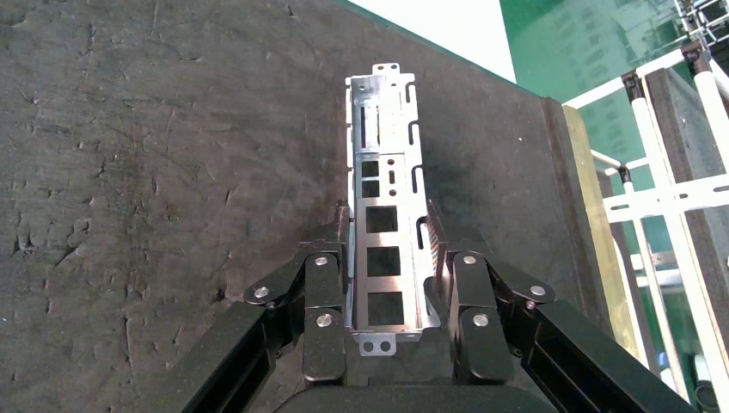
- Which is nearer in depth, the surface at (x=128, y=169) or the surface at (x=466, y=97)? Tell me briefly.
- The surface at (x=128, y=169) is in front.
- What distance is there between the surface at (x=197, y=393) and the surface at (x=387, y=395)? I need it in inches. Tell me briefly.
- Around 1.5 inches, point to point.
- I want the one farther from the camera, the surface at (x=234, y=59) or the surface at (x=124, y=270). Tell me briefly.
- Farther: the surface at (x=234, y=59)
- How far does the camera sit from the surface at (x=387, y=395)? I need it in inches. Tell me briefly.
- Maybe 2.7 inches.
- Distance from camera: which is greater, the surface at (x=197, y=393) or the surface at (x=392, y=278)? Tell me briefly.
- The surface at (x=392, y=278), it's more distant.
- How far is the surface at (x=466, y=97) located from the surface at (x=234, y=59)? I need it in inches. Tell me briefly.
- That's roughly 6.6 inches.
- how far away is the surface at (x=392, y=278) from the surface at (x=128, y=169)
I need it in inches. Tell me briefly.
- The distance is about 4.2 inches.
